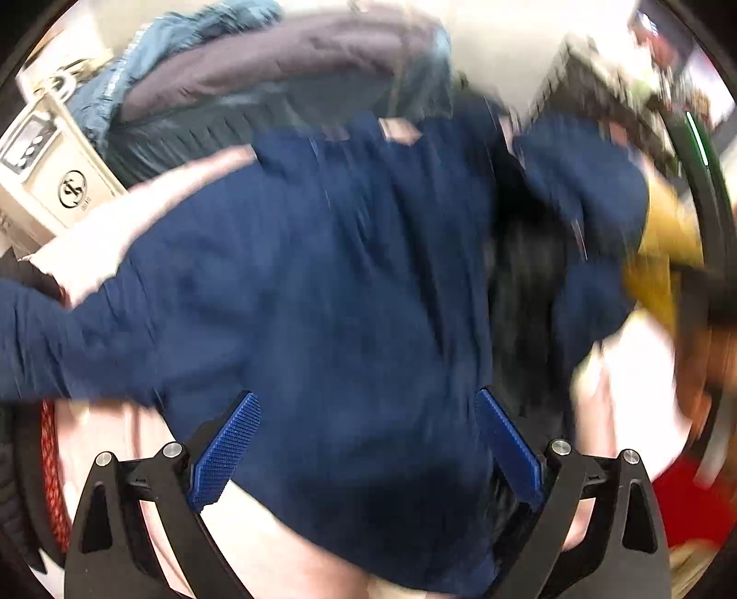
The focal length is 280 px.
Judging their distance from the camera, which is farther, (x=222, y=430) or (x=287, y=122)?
(x=287, y=122)

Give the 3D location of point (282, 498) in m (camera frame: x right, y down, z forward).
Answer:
(-0.073, 0.159, 0.193)

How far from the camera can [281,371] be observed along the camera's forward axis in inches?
9.25

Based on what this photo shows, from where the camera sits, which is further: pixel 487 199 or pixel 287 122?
pixel 287 122

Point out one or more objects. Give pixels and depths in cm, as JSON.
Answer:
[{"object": "jacket", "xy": [332, 295], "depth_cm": 26.5}]

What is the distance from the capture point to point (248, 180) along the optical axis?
0.307 m

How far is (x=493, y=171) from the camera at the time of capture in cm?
30.8

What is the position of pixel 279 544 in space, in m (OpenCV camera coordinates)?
(-0.086, 0.228, 0.195)

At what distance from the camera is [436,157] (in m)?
0.314

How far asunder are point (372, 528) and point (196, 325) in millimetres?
244

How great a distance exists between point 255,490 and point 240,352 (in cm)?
12.6

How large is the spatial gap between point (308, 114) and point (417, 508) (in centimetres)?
98.3

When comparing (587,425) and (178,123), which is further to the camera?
(178,123)

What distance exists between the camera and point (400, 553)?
178mm

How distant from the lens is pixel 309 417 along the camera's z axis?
0.726 ft

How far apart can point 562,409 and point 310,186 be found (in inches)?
14.59

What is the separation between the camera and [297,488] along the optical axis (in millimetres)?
198

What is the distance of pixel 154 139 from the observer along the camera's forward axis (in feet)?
2.632
